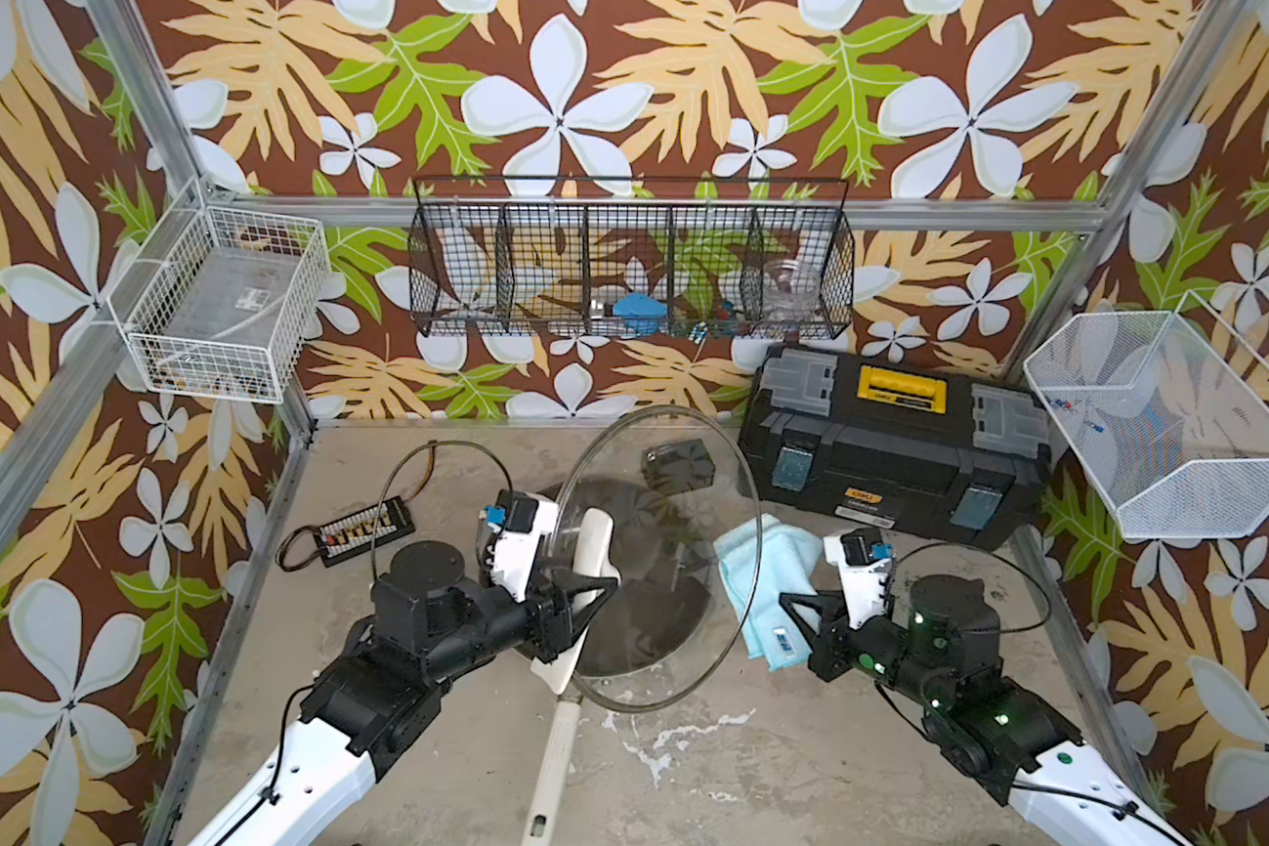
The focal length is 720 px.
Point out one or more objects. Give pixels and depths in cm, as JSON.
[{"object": "blue object in basket", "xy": [642, 313], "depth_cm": 96.4}, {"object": "black wire basket", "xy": [558, 255], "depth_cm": 100.3}]
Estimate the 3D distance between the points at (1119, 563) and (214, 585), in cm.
123.8
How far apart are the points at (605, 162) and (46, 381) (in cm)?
66.4
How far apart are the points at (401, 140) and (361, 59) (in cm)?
9.4
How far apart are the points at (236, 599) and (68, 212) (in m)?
0.558
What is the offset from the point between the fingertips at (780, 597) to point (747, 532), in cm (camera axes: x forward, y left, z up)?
1.7, 3.2, 6.9
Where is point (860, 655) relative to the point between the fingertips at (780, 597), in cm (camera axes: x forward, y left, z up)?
-10.0, -5.2, -4.1
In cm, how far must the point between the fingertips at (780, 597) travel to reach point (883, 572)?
13.5
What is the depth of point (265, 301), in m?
0.876
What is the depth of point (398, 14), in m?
0.787
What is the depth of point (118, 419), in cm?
79.9
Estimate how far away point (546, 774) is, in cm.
75.5
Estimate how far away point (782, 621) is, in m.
0.985
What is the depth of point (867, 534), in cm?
68.2
